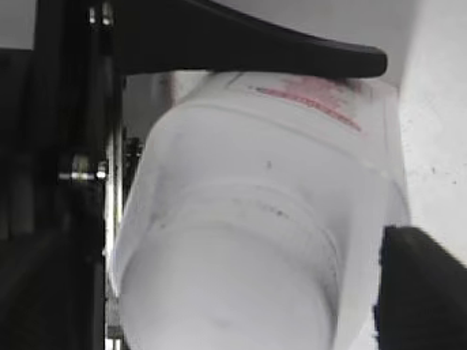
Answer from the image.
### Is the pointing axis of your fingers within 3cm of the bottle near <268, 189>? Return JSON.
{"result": true}

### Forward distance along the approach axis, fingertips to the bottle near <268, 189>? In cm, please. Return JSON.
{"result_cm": 0.7}

